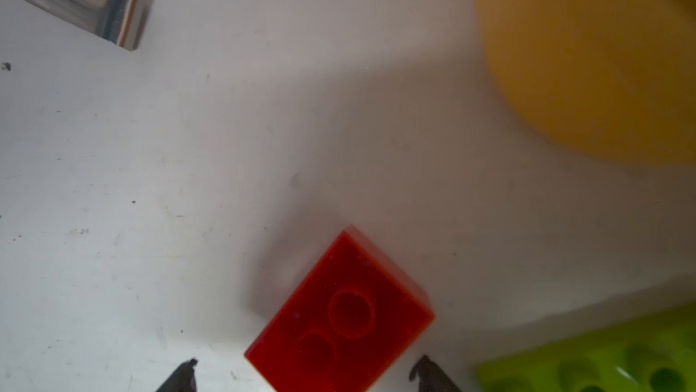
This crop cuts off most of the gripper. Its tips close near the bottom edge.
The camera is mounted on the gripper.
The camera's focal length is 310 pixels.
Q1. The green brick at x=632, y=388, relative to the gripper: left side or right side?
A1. Right

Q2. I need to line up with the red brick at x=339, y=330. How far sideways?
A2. Right by 0.4 in

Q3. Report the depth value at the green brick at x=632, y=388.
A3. 3.2 in

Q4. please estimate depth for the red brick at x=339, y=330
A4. 3.5 in

